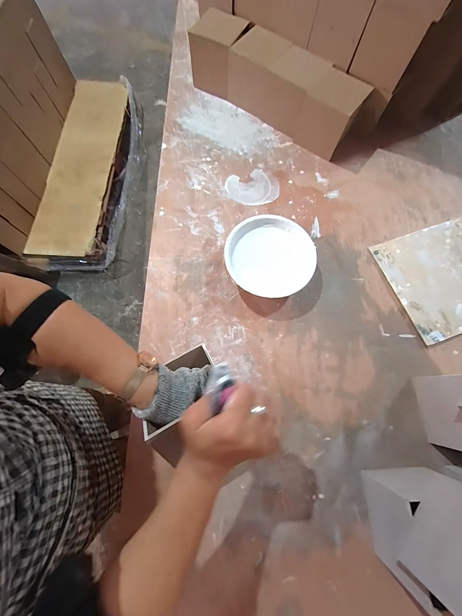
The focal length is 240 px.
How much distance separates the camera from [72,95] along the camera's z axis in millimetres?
1528

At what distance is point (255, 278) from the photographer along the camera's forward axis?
18.08 inches

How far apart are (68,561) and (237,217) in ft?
1.874

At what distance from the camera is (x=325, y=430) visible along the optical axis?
42.9 centimetres

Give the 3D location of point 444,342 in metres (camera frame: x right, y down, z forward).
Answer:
(0.427, 0.068, 0.481)

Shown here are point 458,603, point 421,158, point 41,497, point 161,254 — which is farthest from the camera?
point 421,158

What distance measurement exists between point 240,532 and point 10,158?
64.67 inches

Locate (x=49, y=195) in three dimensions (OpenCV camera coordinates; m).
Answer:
(-0.965, -0.597, 1.280)

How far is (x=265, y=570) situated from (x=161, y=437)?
0.289 metres

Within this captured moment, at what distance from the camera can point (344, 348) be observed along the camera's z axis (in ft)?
1.555

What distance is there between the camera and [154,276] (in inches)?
19.77

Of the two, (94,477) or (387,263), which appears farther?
(387,263)

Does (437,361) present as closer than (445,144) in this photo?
Yes

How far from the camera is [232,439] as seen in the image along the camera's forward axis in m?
0.222

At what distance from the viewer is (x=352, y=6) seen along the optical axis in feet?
1.538

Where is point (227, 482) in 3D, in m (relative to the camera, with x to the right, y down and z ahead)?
(-0.006, 0.289, 0.399)

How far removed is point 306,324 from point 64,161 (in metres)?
1.642

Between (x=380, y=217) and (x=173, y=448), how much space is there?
62.2 cm

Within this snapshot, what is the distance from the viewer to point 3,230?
1111 millimetres

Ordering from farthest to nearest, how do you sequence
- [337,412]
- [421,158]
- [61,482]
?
[421,158] > [337,412] > [61,482]

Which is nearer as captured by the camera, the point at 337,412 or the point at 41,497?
the point at 41,497

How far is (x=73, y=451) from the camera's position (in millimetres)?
372

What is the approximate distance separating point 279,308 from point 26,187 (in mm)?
1440
